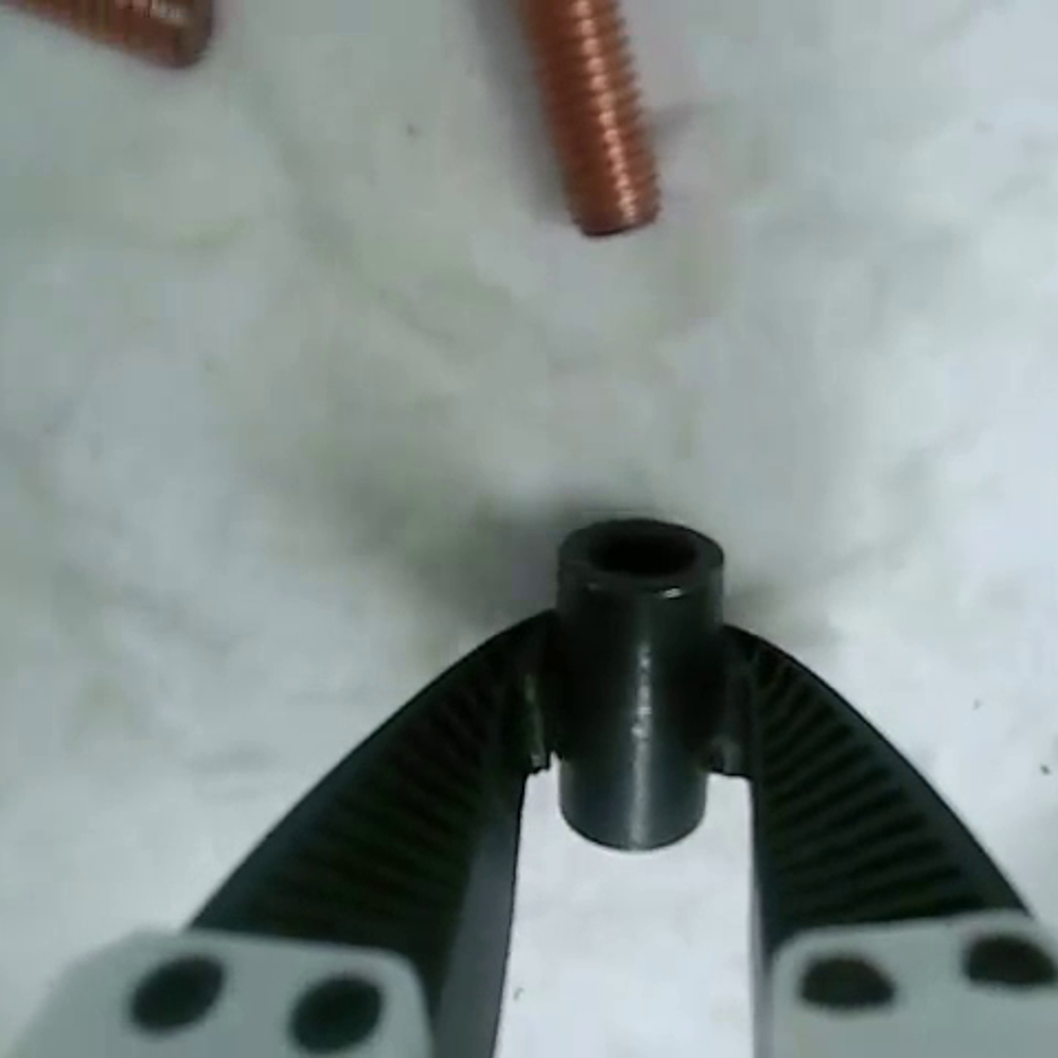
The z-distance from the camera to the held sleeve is 11.3 cm.
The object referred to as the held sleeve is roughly 3.9 cm long.
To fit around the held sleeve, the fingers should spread 2.3 cm.
